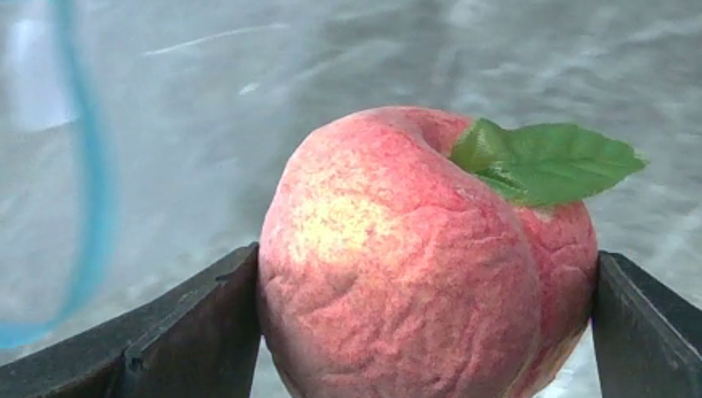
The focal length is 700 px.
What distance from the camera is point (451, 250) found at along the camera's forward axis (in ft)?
0.36

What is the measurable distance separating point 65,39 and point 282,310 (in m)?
0.54

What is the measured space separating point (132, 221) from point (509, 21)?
0.30 m

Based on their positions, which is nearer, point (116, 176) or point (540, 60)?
point (540, 60)

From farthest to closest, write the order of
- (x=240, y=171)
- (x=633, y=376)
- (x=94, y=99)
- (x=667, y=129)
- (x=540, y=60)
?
(x=94, y=99) > (x=240, y=171) > (x=540, y=60) > (x=667, y=129) > (x=633, y=376)

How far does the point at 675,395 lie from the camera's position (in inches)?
3.42

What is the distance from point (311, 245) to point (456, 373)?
1.28 inches

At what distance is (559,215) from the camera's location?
125 millimetres

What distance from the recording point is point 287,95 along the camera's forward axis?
18.37 inches

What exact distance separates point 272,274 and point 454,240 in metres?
0.04

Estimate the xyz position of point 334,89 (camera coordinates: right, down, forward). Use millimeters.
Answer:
(-9, -69, 448)

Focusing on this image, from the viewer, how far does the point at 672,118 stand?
331 mm

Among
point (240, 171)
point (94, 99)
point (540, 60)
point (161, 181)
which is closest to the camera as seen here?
point (540, 60)

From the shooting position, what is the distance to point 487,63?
0.39 meters

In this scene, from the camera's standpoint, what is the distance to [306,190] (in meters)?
0.13

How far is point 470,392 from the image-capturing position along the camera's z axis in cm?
11.3

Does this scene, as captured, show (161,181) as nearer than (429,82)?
No

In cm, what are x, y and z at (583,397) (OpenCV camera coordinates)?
(11.6, 9.9, 33.8)

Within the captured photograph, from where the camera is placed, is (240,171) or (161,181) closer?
(240,171)

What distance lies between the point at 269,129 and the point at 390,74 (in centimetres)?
9.4

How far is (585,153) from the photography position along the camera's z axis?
0.420 feet

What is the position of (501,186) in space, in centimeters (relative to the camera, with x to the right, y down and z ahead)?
(2.7, -0.2, 12.5)

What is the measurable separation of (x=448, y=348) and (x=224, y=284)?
4.0 centimetres
